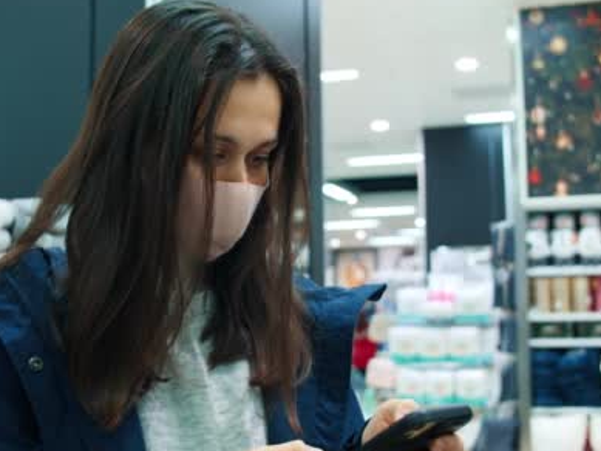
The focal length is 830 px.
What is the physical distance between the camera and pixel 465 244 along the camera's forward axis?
1038cm

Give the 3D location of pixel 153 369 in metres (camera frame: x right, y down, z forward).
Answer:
(-0.18, 0.18, 1.01)

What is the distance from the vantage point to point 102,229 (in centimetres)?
100

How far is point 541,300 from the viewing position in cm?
470

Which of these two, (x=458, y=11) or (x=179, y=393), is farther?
(x=458, y=11)

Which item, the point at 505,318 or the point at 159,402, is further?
the point at 505,318

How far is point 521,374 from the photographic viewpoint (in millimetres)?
4645

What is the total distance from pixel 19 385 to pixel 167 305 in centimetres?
19

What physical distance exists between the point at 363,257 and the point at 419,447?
840 inches

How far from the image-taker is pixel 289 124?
112cm

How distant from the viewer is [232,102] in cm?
101

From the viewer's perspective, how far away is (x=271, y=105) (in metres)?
1.04

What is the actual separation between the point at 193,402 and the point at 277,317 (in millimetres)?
165

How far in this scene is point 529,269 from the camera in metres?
4.72

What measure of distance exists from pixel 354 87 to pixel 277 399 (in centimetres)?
748

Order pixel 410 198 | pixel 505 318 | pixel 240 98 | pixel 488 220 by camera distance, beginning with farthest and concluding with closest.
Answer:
1. pixel 410 198
2. pixel 488 220
3. pixel 505 318
4. pixel 240 98

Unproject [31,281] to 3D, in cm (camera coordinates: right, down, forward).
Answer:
(-32, 7, 99)

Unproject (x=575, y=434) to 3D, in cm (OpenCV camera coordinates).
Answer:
(142, 108, 431)

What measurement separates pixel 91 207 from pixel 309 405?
39cm

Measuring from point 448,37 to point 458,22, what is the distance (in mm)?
369

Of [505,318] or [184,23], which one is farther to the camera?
[505,318]

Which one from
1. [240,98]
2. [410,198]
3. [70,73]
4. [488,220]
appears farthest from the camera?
[410,198]

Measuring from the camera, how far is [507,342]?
5.28 m
